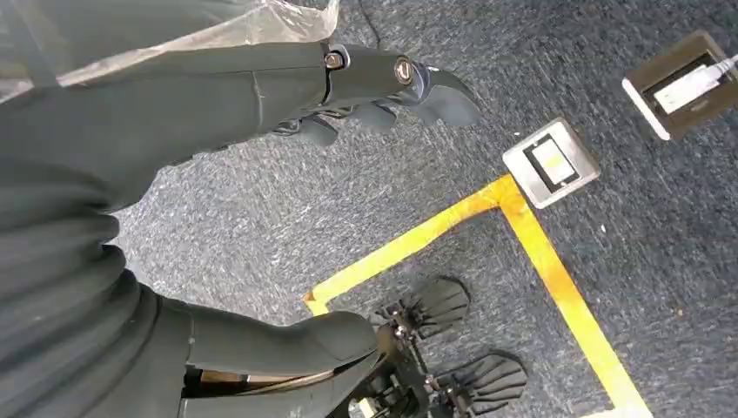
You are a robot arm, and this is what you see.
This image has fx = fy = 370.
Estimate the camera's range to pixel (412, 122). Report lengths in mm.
723 millimeters
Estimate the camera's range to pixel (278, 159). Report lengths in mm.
875 millimeters
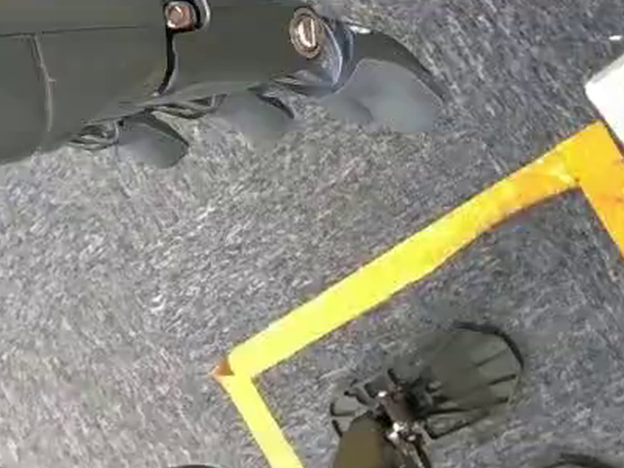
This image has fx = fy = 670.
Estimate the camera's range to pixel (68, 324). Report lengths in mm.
995 millimeters
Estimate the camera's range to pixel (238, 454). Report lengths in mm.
888 millimeters
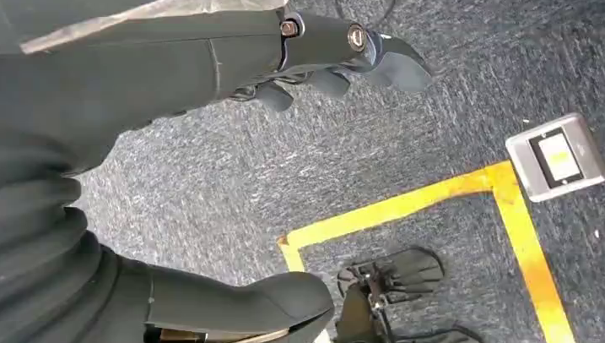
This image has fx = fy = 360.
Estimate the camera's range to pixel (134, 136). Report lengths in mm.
1147 millimeters
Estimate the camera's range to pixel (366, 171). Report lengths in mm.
736 millimeters
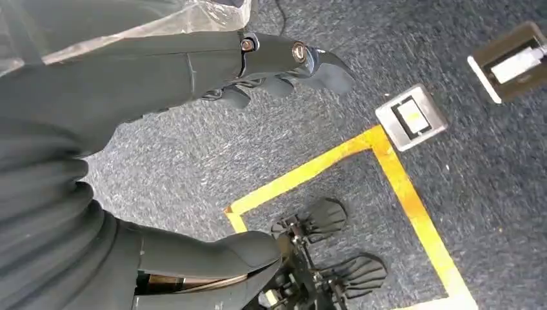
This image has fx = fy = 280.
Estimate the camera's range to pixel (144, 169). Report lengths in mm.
1040 millimeters
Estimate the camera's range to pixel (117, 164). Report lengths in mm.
1105 millimeters
